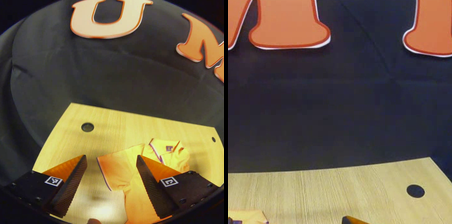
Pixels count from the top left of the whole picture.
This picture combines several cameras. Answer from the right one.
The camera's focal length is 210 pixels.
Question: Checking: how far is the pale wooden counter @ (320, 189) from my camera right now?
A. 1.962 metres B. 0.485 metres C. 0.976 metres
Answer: B

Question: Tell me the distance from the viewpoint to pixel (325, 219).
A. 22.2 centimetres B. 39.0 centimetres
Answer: B

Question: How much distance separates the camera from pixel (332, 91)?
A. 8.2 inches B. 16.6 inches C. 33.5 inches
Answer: B

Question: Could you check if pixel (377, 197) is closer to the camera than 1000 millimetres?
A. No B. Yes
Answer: B

